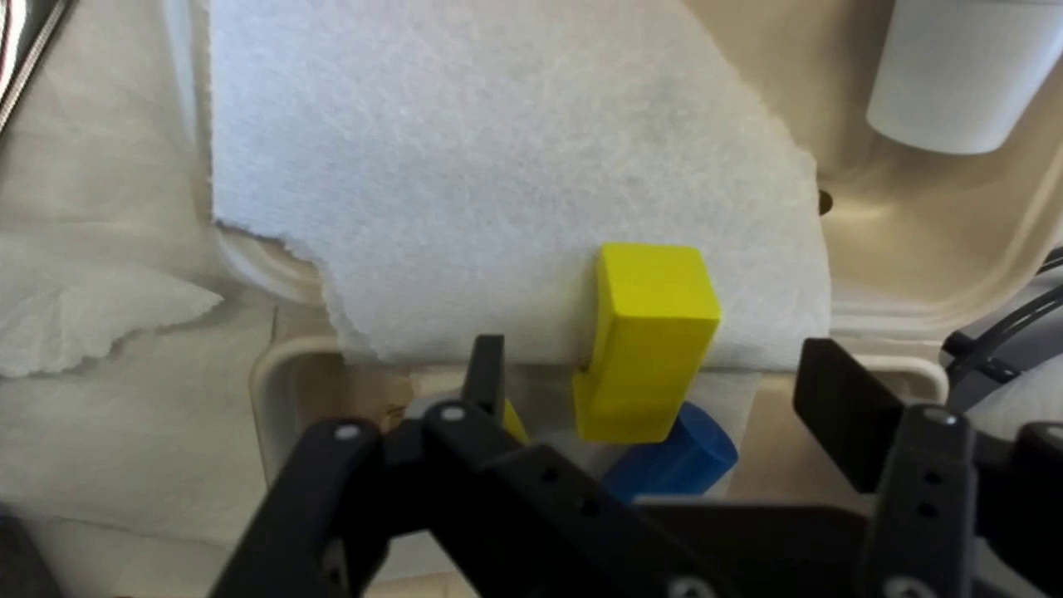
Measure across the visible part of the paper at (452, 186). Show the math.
True size ≈ 17.6 cm
Opposite edges: (212, 186), (815, 186)
Size in pixels = 815 - 212 = 603 px
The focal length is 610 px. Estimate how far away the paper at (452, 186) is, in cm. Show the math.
Depth = focal length · true size / size in pixels = 610 · 17.6 / 603 = 17.8 cm
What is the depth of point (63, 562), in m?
0.257
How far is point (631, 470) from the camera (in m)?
0.226
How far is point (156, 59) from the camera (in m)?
0.173
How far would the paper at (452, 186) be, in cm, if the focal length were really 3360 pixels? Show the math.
Depth = focal length · true size / size in pixels = 3360 · 17.6 / 603 = 98.1 cm
